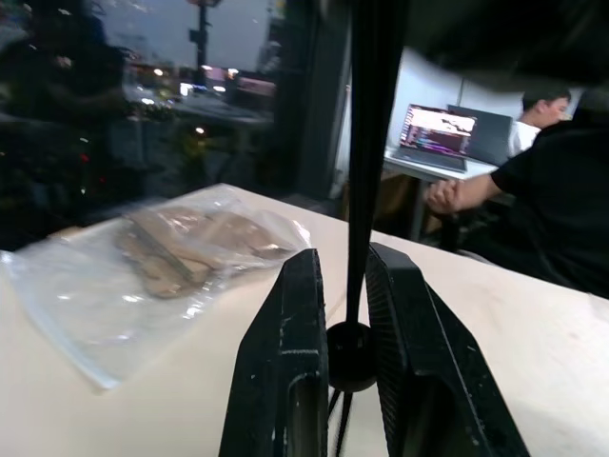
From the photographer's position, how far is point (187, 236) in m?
0.504

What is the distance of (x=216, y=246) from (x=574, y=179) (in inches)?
32.40

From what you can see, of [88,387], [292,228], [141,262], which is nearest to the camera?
[88,387]

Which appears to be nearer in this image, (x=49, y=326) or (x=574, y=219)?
(x=49, y=326)

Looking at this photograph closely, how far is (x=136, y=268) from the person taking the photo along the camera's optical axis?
450 millimetres

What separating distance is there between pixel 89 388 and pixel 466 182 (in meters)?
0.947

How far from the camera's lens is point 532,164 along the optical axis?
0.905m

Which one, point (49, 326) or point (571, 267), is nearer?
point (49, 326)

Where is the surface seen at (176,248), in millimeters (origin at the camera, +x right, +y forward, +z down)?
(-161, 470, 23)

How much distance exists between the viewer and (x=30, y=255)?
0.456 metres

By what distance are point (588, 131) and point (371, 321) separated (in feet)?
3.306

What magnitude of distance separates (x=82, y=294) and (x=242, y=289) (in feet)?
0.578

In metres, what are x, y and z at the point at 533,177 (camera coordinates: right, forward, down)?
(0.552, 0.900, -0.126)

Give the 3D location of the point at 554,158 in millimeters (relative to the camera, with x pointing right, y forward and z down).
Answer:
(586, 874, -167)

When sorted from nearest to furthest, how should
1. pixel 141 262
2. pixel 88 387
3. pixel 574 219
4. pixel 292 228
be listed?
1. pixel 88 387
2. pixel 141 262
3. pixel 292 228
4. pixel 574 219

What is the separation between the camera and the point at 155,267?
44.9 centimetres

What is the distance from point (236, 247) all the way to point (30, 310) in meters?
0.238

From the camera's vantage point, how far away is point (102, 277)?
0.435 metres

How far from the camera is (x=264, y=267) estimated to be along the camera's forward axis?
0.515 meters

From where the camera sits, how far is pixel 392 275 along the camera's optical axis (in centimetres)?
7.7

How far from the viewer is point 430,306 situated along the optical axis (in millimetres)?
70

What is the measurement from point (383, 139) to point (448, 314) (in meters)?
0.035

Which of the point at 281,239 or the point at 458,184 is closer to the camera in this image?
the point at 281,239
